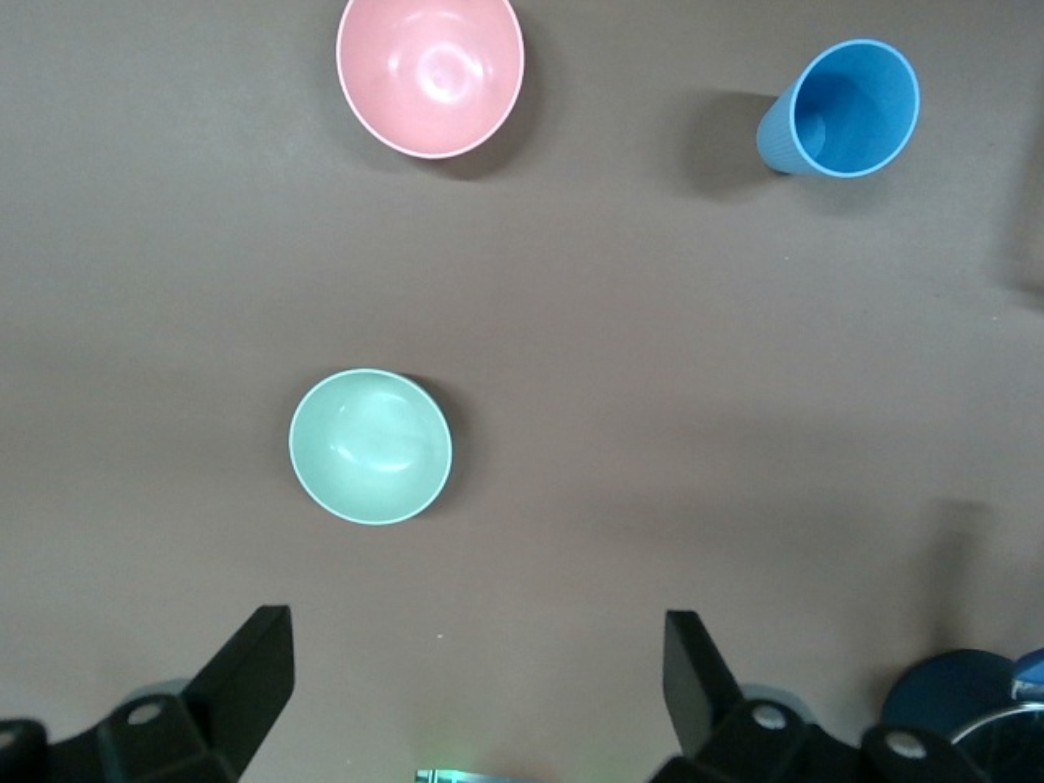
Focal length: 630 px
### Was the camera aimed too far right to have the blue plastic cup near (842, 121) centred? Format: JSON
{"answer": "no"}

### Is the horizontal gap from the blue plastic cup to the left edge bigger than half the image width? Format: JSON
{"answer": "yes"}

